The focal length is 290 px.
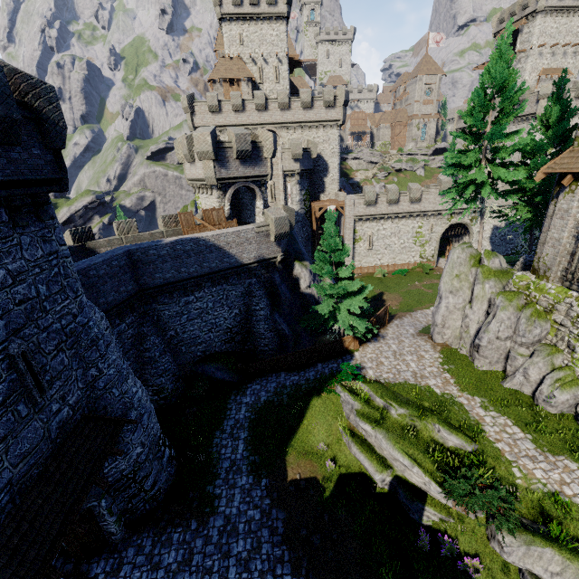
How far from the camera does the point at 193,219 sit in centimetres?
2203

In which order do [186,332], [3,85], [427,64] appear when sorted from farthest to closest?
[427,64], [186,332], [3,85]

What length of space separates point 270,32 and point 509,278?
50.0m

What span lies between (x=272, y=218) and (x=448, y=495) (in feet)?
58.8

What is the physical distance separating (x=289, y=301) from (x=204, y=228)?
888 cm

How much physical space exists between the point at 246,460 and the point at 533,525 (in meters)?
12.1

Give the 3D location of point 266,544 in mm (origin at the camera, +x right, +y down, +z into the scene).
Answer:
(-948, 10467, 11898)

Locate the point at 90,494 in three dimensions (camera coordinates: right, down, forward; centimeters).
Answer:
(-727, 750, 1059)

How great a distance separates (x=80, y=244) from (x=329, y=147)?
34.0 m

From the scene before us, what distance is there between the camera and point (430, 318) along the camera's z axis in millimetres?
28703

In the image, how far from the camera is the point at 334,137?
40.4 meters

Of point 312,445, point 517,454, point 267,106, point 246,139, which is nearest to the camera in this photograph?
point 517,454

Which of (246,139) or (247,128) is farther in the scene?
(247,128)

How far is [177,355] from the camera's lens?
20.9 m

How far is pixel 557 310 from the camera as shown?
15.1m

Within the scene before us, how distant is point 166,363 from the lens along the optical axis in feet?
63.1

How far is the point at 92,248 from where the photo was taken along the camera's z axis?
1895 centimetres

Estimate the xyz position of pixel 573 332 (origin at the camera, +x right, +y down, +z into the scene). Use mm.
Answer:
(13991, 2120, 14281)

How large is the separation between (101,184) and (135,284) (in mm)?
80815

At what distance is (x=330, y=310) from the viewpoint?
870 inches

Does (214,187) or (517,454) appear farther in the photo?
(214,187)

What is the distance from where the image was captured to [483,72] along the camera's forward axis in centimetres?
1756
